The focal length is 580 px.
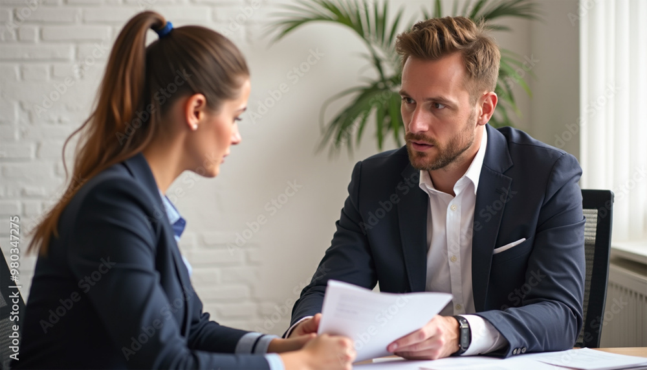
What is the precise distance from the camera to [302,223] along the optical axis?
2879 millimetres

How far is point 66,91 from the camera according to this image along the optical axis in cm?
271

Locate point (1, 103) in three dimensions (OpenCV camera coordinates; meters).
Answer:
(-1.48, -0.38, 2.67)

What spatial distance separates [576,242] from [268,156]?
5.41 ft

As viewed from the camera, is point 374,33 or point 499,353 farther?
point 374,33

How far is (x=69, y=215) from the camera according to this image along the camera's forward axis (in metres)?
0.92

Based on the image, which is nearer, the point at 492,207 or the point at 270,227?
the point at 492,207

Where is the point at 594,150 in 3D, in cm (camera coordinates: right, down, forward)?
(109, -14, 233)

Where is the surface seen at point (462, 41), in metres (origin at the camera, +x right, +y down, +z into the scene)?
(0.39, -0.40, 1.64)

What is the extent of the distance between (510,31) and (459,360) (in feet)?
6.94

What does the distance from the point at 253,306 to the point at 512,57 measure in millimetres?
1787

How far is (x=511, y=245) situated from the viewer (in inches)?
59.4

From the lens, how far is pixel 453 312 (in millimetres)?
1589

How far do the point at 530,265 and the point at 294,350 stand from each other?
0.69 metres

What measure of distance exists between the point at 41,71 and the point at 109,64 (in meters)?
1.95

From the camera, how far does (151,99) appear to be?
1.00m

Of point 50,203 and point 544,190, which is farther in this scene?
point 50,203

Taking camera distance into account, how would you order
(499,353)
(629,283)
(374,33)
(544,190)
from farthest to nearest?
1. (374,33)
2. (629,283)
3. (544,190)
4. (499,353)

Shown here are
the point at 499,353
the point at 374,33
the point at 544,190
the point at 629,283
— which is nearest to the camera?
the point at 499,353

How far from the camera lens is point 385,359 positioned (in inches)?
47.4

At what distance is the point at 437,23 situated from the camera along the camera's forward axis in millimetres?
1682

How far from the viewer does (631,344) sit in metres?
2.13

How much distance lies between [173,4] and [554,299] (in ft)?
7.07
